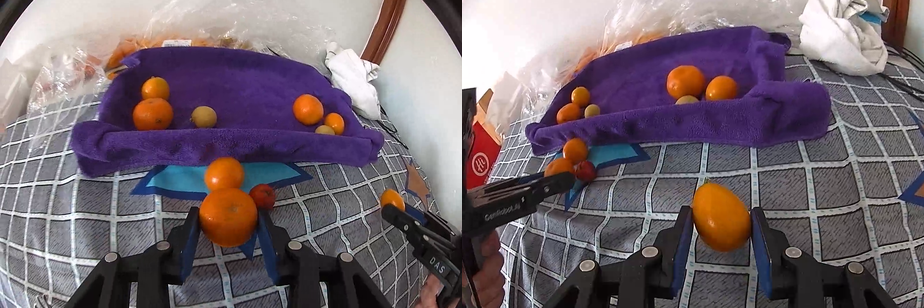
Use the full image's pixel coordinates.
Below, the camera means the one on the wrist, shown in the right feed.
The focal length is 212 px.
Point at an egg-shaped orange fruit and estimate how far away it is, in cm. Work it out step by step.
Pixel: (722, 217)
Opposite edges: (696, 226), (745, 205)
Size in pixels = √((745 − 696)² + (226 − 205)²) = 53 px
Real size ≈ 2.9 cm
Depth = focal length × real size / size in pixels = 212 × 2.9 / 53 = 11.6 cm
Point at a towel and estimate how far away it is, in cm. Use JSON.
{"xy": [704, 124], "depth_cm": 18.3}
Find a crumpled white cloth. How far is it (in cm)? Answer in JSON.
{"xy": [844, 29], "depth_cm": 19.1}
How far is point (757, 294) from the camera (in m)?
0.110
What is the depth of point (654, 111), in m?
0.185
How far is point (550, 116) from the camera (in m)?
0.248
